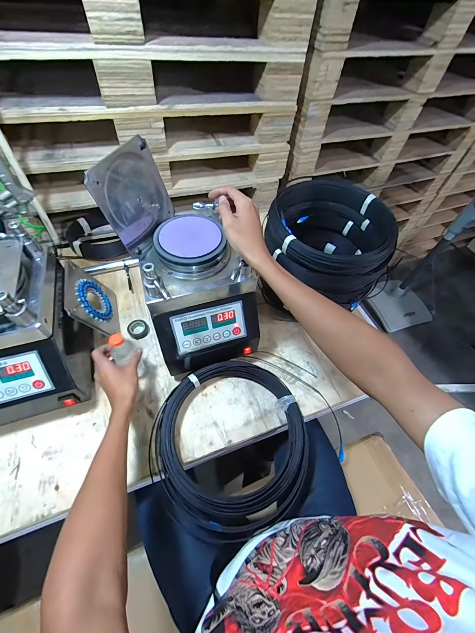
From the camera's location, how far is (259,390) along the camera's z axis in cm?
64.1

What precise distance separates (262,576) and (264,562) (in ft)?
0.088

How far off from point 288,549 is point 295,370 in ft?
1.236

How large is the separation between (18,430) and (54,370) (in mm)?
204

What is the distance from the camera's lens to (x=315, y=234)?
0.815m

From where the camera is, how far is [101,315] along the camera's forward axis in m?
0.649

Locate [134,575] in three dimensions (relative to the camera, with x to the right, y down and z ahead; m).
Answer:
(-0.213, 0.534, 0.538)

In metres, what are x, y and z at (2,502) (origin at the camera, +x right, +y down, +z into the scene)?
(-0.442, 0.350, 0.491)

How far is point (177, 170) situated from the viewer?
3.249ft

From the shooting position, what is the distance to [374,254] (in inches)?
21.80

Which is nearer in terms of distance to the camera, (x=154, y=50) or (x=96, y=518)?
(x=96, y=518)

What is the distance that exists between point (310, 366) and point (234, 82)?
95.3 centimetres

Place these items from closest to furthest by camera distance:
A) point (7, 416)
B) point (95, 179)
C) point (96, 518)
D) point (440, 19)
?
point (96, 518) → point (95, 179) → point (7, 416) → point (440, 19)

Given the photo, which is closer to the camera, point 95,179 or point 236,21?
point 95,179

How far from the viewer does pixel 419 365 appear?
5.577ft

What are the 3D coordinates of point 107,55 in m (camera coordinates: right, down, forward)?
(-0.315, -0.633, 0.634)

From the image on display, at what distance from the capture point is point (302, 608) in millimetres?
251

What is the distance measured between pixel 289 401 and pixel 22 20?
1.315 metres

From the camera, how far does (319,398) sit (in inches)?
24.89

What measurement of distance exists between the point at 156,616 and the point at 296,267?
756mm

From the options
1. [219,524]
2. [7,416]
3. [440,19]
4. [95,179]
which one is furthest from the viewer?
[440,19]

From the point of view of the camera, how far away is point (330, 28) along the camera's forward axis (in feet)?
2.363

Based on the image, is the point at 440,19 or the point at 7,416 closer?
the point at 7,416
